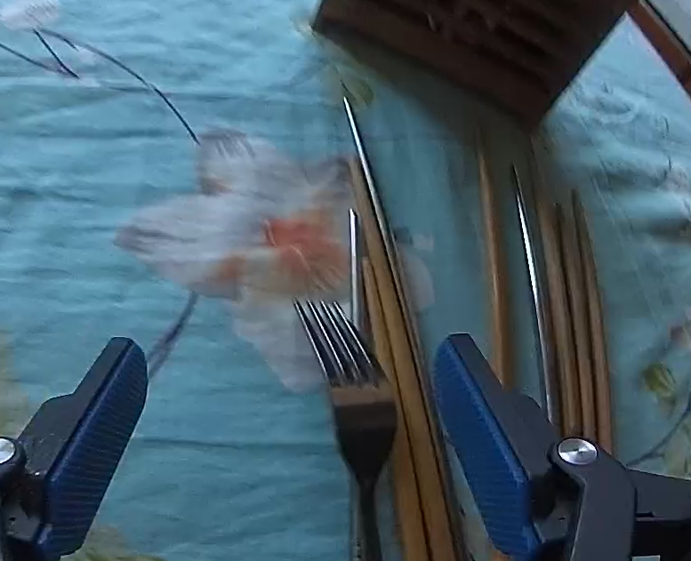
The z-distance from the camera to the spot at pixel 150,416 is 5.9 inches.
The camera is separated from the spot at pixel 185,91 by 8.5 inches.
The camera sees the spot at pixel 394,26 at a depth of 10.5 inches.
The spot at pixel 646,16 is at a depth of 20.9 inches.
Seen from the camera, the spot at pixel 218,20 lies at a depth of 9.8 inches.
The spot at pixel 211,263 appears at a camera distance of 7.2 inches.
By my estimate, the spot at pixel 177,41 is 9.1 inches from the camera.
